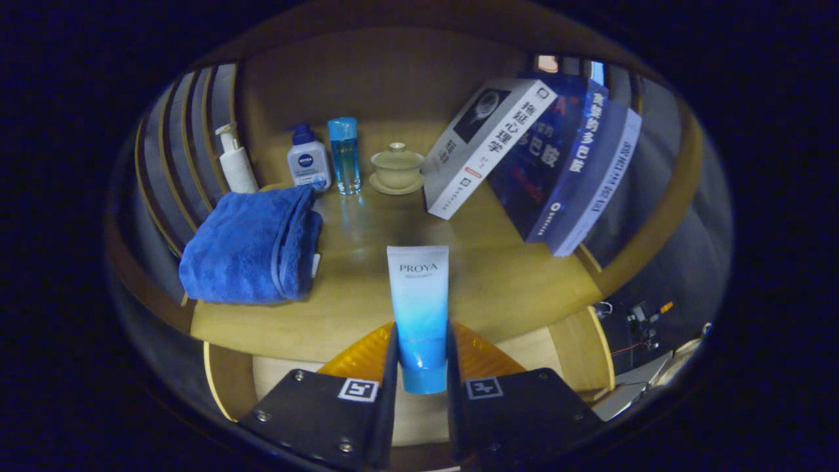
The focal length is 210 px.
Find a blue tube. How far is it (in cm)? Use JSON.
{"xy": [418, 308], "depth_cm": 12.3}
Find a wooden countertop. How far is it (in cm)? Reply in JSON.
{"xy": [511, 282], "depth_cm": 22.3}
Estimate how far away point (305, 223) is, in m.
0.208
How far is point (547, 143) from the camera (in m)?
0.195
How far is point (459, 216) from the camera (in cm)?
30.0
